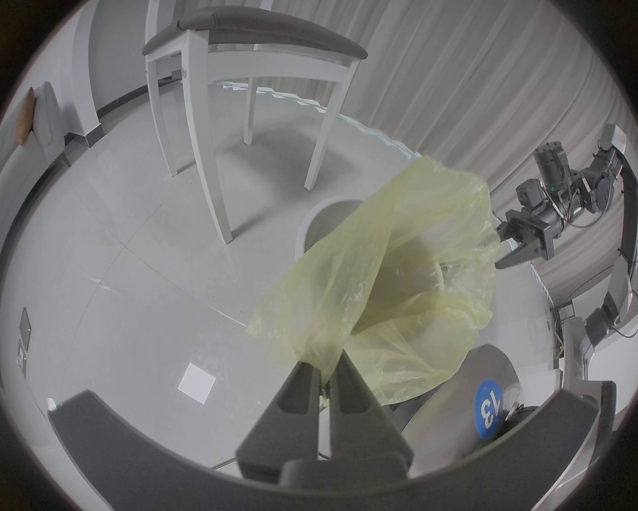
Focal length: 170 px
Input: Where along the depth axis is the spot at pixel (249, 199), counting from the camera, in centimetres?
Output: 49.6 centimetres
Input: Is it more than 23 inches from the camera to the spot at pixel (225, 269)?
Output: no
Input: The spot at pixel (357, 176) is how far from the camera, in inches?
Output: 28.2 inches
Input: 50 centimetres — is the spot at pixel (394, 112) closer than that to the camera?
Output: no
